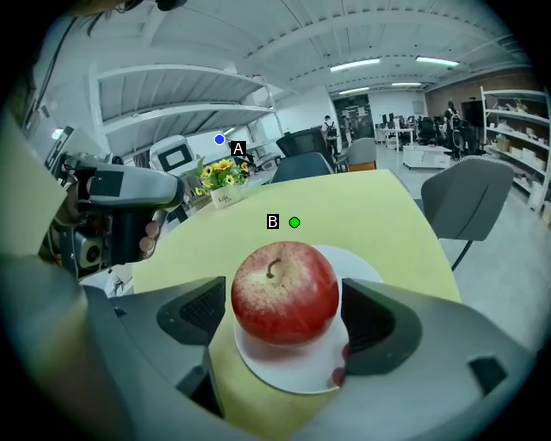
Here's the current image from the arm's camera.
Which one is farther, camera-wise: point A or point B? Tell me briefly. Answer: The farther one is point A.
